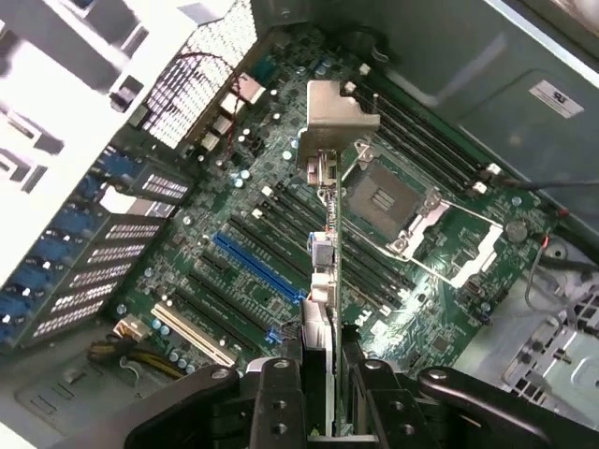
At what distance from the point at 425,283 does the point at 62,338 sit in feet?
0.98

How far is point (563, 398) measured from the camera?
25.3 cm

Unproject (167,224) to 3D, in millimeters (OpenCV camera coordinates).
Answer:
(-118, -5, 331)

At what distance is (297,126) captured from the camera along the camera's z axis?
33.1 centimetres

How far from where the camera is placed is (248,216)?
33.1 cm

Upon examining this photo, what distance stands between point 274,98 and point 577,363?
12.21 inches

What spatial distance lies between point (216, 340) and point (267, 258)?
8.5 cm

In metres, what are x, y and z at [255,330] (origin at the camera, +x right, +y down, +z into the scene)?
(-0.039, 0.091, 0.330)

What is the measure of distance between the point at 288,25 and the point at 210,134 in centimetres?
11.3

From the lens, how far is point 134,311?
1.081 ft

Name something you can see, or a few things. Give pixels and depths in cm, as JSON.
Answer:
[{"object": "gpu", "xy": [334, 117], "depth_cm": 11.7}]

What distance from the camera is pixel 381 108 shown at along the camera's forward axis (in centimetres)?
33.0

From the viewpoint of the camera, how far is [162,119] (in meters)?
0.25

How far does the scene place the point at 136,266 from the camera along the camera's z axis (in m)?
0.33

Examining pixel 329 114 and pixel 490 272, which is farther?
pixel 490 272

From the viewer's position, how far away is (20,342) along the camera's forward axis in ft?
0.75

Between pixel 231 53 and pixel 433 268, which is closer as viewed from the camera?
pixel 231 53
